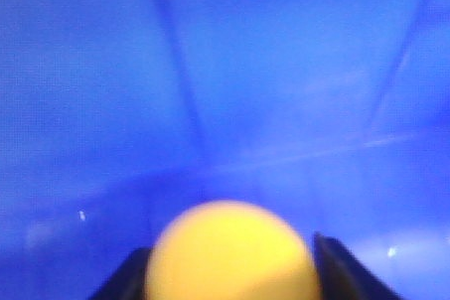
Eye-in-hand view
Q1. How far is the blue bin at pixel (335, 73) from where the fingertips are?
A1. 7.1 cm

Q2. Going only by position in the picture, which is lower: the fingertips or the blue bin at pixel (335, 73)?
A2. the fingertips

